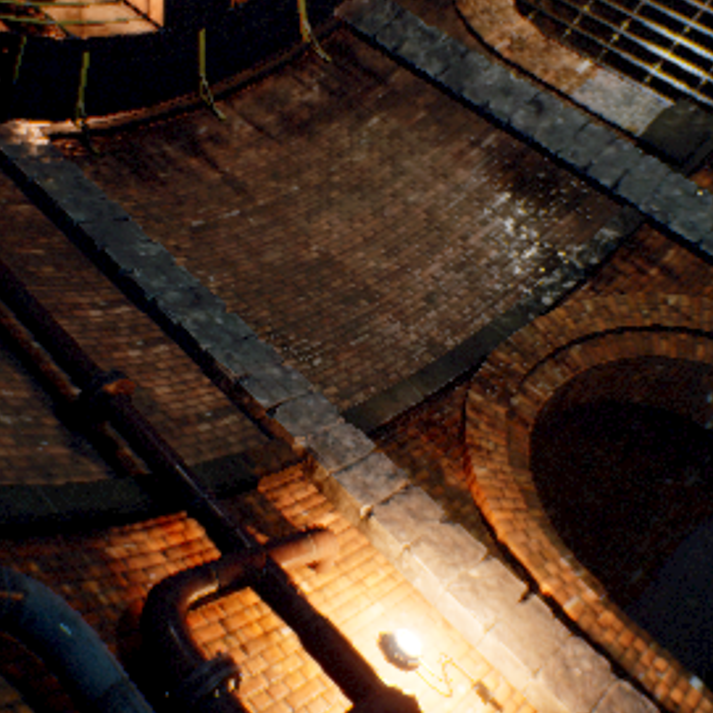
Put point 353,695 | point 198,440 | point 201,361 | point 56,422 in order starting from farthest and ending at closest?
point 201,361, point 198,440, point 56,422, point 353,695

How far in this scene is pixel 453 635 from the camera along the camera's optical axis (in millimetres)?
5982

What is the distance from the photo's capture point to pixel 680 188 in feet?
31.8

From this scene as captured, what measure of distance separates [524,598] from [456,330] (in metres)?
3.16

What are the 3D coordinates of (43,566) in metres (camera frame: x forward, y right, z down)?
(4.18, -1.56, 1.03)

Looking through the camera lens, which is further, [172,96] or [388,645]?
[172,96]

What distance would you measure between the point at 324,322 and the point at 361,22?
5178 millimetres

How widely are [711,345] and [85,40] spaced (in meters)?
7.38

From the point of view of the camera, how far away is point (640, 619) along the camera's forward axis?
13.1 metres

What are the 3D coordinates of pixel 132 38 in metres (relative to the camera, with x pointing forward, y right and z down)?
(9.13, -2.54, -3.60)

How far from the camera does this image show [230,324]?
7.45m

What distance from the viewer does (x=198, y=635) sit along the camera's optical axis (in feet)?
15.1

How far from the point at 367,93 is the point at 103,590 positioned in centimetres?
820

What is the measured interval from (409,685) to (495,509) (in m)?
2.01

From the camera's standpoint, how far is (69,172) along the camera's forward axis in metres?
8.38

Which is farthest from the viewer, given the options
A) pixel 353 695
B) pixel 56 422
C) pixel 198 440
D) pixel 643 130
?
pixel 643 130

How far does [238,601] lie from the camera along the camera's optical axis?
5080mm

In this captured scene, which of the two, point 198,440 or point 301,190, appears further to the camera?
point 301,190

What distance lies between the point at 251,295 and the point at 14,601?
5392 mm

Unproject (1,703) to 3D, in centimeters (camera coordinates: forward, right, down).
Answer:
(322, -135, 130)

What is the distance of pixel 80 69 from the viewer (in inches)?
353

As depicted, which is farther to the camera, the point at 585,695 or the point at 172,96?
the point at 172,96

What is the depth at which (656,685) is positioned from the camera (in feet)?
20.7
